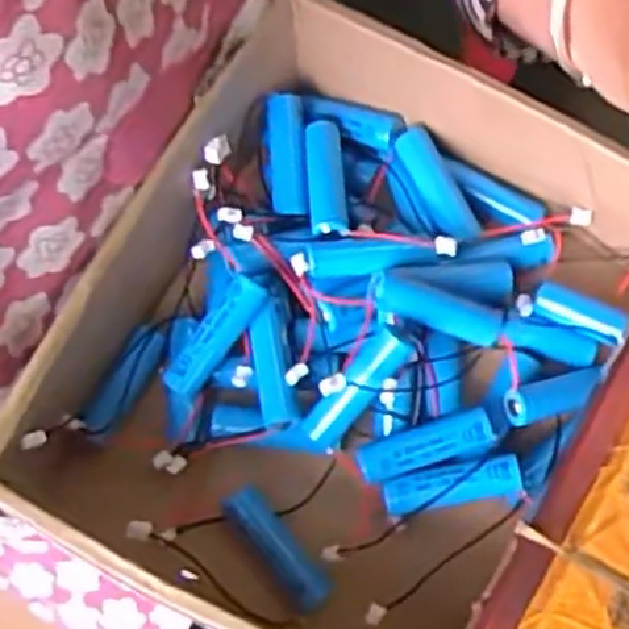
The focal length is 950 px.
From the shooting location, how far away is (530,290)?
363 mm

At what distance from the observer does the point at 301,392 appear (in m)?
0.35

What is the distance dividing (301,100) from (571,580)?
21.4cm

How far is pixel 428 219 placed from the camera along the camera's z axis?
1.211 feet

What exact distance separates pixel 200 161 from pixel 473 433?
0.14 m

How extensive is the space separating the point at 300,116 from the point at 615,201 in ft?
0.41

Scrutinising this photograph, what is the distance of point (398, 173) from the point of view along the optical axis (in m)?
0.38

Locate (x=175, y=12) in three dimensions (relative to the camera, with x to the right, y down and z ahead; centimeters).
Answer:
(-4.3, -9.3, 29.6)

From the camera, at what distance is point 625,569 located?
254 mm

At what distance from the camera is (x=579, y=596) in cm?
25.1

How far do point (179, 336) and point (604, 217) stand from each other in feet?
0.55

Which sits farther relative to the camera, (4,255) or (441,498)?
(441,498)

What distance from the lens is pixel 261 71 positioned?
0.37 meters

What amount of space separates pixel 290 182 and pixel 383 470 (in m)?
0.12

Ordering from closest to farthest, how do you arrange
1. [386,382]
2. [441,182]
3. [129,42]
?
1. [129,42]
2. [386,382]
3. [441,182]

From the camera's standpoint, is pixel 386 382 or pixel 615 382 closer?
pixel 615 382

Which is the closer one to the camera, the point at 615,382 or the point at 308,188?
the point at 615,382

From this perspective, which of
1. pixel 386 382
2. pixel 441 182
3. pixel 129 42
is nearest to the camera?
pixel 129 42

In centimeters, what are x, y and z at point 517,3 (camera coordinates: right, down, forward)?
(7.5, -11.5, 35.3)

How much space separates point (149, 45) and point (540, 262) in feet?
0.56

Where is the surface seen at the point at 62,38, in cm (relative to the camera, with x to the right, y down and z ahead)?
(-6.2, -6.8, 23.8)

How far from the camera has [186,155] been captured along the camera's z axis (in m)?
0.34

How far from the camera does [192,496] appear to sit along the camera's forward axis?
351 mm
